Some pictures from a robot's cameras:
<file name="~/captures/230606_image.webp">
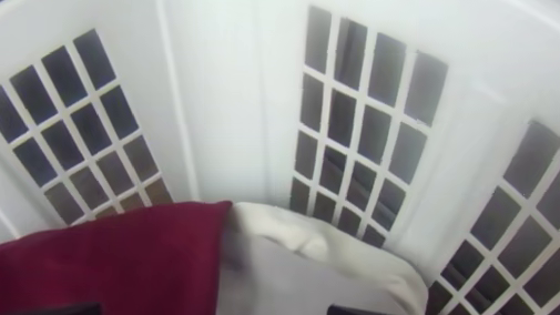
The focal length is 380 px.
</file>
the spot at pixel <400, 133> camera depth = 195mm
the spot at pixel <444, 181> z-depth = 185mm
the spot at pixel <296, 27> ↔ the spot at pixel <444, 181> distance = 114mm
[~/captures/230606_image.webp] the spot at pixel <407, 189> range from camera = 206mm
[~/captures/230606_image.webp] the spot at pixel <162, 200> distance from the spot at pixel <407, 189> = 182mm
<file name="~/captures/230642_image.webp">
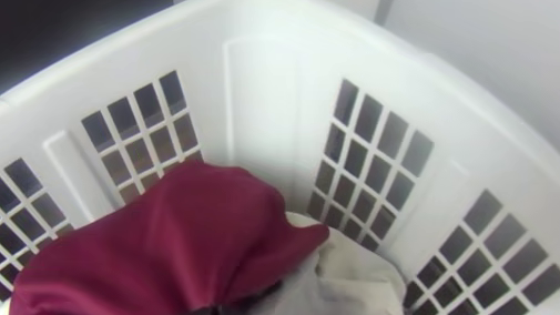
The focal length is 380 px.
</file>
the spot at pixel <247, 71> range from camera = 311mm
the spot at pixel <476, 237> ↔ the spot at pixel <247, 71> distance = 214mm
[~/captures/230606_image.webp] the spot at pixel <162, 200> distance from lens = 286mm
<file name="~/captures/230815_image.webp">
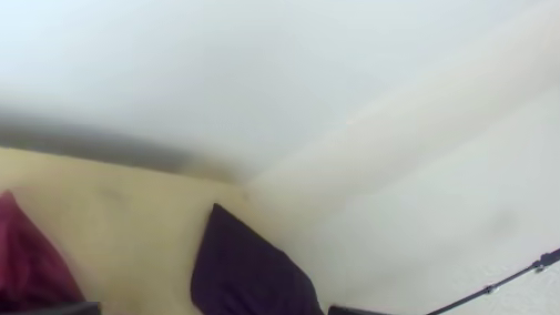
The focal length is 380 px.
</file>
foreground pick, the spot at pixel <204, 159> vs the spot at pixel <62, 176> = The spot at pixel <62, 176>
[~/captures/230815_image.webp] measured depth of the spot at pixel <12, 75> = 334mm
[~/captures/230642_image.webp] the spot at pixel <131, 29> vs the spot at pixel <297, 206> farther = The spot at pixel <297, 206>
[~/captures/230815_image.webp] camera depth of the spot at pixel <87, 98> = 430mm
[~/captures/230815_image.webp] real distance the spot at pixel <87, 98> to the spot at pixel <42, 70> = 82mm
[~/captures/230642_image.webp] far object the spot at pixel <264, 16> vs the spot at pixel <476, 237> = The spot at pixel <264, 16>
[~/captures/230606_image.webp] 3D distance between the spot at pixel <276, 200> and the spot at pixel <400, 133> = 124mm
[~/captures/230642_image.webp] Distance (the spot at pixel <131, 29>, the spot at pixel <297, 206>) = 220mm
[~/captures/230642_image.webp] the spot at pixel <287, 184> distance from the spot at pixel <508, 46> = 279mm
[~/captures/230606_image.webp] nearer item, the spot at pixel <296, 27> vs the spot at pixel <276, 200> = The spot at pixel <296, 27>
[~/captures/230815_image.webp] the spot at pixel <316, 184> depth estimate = 1234mm
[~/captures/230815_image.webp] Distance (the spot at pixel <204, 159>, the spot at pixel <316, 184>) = 569mm
